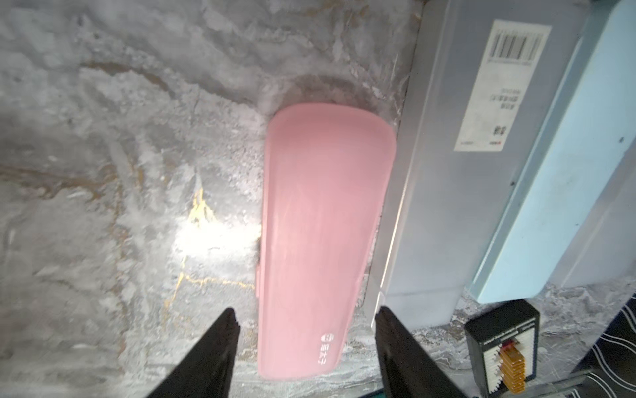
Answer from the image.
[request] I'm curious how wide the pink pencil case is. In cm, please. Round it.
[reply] 7
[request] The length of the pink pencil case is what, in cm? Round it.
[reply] 22
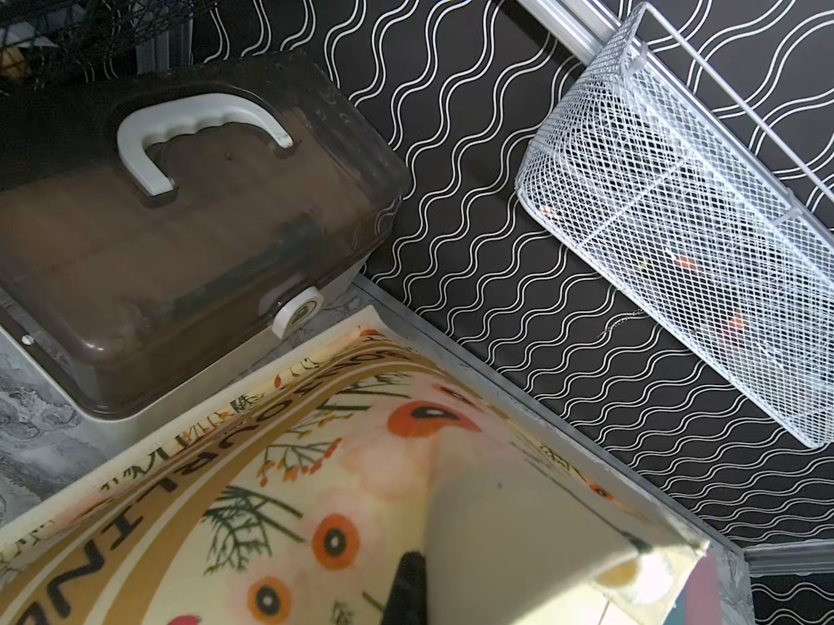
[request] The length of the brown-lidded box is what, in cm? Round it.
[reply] 33
